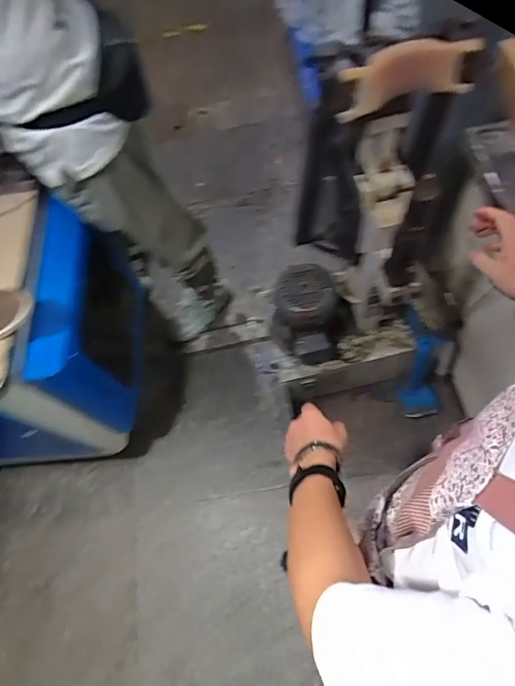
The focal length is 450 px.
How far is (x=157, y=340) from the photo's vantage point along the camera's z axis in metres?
1.600

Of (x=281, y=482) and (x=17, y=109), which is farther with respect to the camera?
(x=281, y=482)

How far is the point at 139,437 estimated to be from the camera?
56.79 inches

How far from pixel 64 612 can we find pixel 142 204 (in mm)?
1111

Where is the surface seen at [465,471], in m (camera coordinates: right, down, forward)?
(0.143, 0.089, 0.307)

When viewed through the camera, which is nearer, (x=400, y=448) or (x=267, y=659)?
(x=267, y=659)

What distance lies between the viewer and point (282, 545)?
1.312 metres

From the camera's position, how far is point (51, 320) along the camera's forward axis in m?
0.875

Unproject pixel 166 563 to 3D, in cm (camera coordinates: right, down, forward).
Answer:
(-26.6, 64.2, 130.2)

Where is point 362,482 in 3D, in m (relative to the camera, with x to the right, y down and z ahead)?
(0.318, 0.424, 1.355)

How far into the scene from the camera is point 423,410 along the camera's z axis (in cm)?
136.5

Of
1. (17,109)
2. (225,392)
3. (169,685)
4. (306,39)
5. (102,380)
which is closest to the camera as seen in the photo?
(17,109)

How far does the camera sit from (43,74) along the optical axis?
80.7 cm

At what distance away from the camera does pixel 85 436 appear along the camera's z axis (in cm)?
111.2

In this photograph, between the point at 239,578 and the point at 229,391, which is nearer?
the point at 239,578

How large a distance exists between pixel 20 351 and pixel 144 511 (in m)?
0.771

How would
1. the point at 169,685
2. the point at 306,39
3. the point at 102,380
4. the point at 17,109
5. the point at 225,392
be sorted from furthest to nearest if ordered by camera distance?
the point at 306,39, the point at 225,392, the point at 169,685, the point at 102,380, the point at 17,109

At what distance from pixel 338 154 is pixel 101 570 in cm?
127.4

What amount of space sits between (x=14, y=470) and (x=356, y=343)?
1127 mm

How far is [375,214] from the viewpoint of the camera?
2.774 feet

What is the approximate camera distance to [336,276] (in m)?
1.318

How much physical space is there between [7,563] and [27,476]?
25.2cm

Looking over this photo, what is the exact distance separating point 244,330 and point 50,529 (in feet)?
2.950
